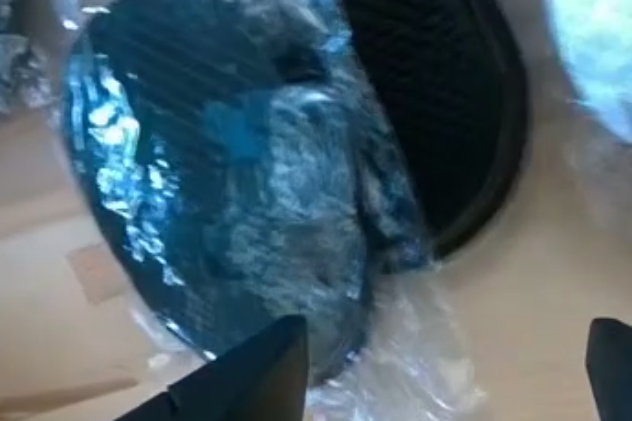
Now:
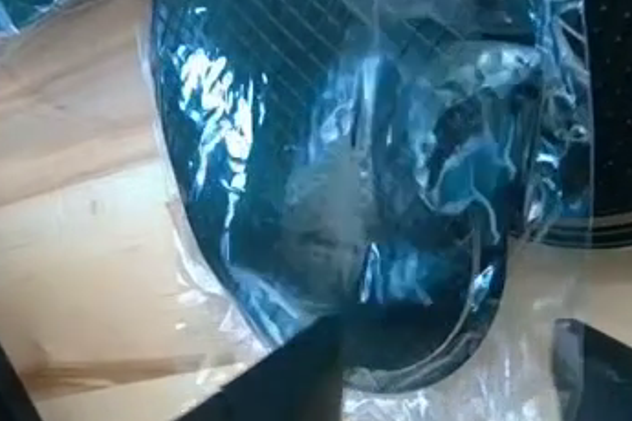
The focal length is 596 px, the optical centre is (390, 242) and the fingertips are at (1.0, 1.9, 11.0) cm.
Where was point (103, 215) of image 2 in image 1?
[14, 270]
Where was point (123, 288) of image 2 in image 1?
[37, 331]
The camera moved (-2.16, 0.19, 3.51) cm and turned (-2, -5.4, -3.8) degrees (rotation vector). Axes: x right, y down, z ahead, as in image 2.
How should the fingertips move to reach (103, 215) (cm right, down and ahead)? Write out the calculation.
Same point in image 1: (14, 270)
Lens distortion: small, but there's too little parallax to triangulate reliably
Depth ≈ 14.3 cm
Right of the camera = (x - centre x) * depth / focal length = (103 - 390) * 14.3 / 596 = -6.9 cm
Down from the camera = (y - centre y) * depth / focal length = (215 - 242) * 14.3 / 596 = -0.6 cm
From the fingertips = (right, down, depth) - fingertips = (-6.9, -0.6, 14.3) - (1.0, 1.9, 11.0) = (-7.9, -2.5, 3.3) cm
Between the fingers? no
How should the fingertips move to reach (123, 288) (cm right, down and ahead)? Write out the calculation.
Same point in image 1: (37, 331)
Lens distortion: small, but there's too little parallax to triangulate reliably
Depth ≈ 14.9 cm
Right of the camera = (x - centre x) * depth / focal length = (123 - 390) * 14.9 / 596 = -6.7 cm
Down from the camera = (y - centre y) * depth / focal length = (288 - 242) * 14.9 / 596 = 1.1 cm
From the fingertips = (right, down, depth) - fingertips = (-6.7, 1.1, 14.9) - (1.0, 1.9, 11.0) = (-7.7, -0.8, 3.9) cm
Between the fingers? no
